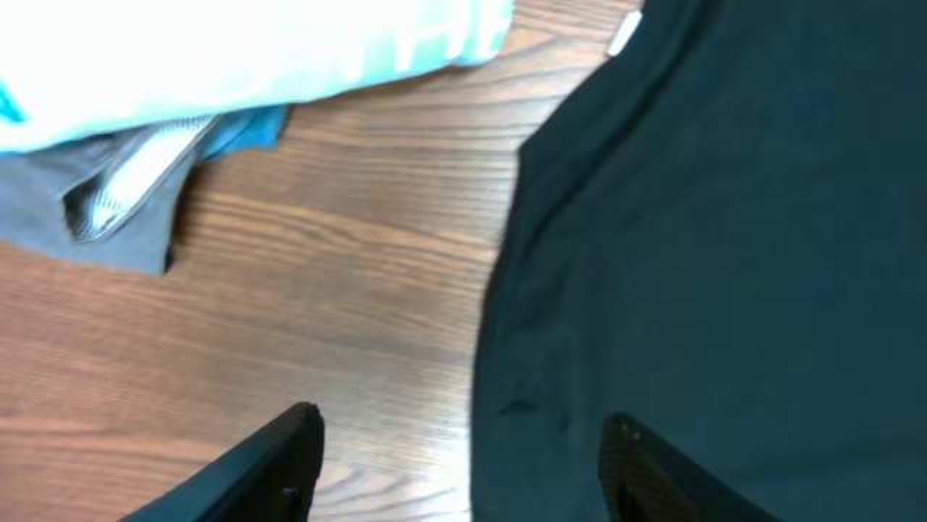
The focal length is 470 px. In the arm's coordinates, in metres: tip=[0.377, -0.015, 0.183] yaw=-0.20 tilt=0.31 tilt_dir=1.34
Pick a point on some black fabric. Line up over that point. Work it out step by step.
Black fabric: pixel (706, 297)
Spot straight below the gripper: (460, 273)
Gap right in the picture ≈ 0.151 m
Gap up in the picture ≈ -0.014 m
Picture right, in the arm's axes = (cos(yaw), sin(yaw)) = (cos(-0.20), sin(-0.20)) = (0.980, -0.199)
Picture up, in the arm's axes = (-sin(yaw), cos(yaw)) = (0.199, 0.980)
Move = gap right * picture right + gap up * picture up = 0.151 * (0.980, -0.199) + (-0.014) * (0.199, 0.980) = (0.145, -0.044) m
Target = tip + move = (0.377, -0.015) + (0.145, -0.044) = (0.522, -0.059) m
Distance to move = sqrt(0.145^2 + (-0.044)^2) = 0.152 m
Already lined up (within 0.02 m)? 0.152 >= 0.02, so no
